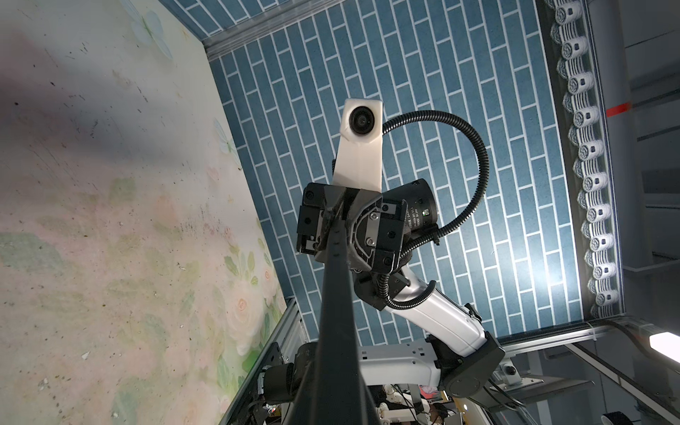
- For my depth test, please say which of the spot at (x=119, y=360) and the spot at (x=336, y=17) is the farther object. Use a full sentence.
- Of the spot at (x=119, y=360) and the spot at (x=336, y=17), the camera is farther from the spot at (x=336, y=17).
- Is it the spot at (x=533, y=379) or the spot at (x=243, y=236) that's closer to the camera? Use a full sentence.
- Of the spot at (x=533, y=379) and the spot at (x=243, y=236), the lower depth value goes to the spot at (x=243, y=236).
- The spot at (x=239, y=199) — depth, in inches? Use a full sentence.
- The distance from the camera to the spot at (x=239, y=199) is 23.3 inches.
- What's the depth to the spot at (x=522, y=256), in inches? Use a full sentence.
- The spot at (x=522, y=256) sits 26.5 inches from the camera.
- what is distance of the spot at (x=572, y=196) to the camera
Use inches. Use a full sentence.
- The range from the camera to the spot at (x=572, y=196) is 24.9 inches.
